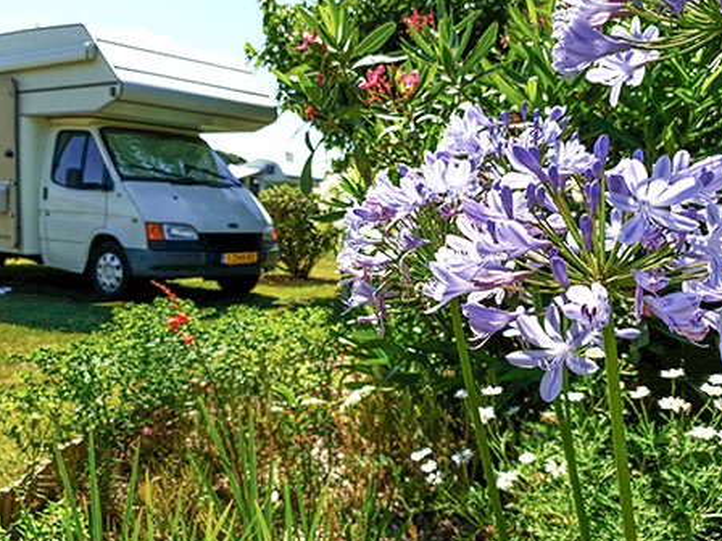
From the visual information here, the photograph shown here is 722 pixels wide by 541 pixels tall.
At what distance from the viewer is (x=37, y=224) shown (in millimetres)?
11211

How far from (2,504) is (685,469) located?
2.39m

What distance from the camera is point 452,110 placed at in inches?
127

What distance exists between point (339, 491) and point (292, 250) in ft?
35.3

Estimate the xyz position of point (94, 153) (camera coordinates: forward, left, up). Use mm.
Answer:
(10504, 3208, 1406)

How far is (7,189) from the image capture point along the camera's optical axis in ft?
36.9

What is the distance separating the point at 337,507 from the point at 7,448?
8.00 ft

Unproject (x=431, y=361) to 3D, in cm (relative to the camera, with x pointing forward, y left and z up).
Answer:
(329, -27, -34)

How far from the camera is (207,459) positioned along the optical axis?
358 centimetres

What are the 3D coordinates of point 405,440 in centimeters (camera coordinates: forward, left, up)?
(359, -18, -70)

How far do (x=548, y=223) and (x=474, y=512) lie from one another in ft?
6.74

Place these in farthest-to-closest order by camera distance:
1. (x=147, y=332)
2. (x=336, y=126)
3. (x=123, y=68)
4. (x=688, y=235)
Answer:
(x=123, y=68) → (x=147, y=332) → (x=336, y=126) → (x=688, y=235)

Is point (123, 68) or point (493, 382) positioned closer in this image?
point (493, 382)

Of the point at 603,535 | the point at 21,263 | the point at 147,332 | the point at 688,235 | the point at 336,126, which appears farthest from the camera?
the point at 21,263

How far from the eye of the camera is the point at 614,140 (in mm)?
2928

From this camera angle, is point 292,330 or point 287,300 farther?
point 287,300

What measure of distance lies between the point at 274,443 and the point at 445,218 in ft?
7.92

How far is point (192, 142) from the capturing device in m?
11.3

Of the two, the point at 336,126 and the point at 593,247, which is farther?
the point at 336,126

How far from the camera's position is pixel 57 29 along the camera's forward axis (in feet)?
34.1

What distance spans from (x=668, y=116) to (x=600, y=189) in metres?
1.99

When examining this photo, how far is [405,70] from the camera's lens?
3527mm

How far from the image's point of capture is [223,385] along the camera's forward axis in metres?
3.81
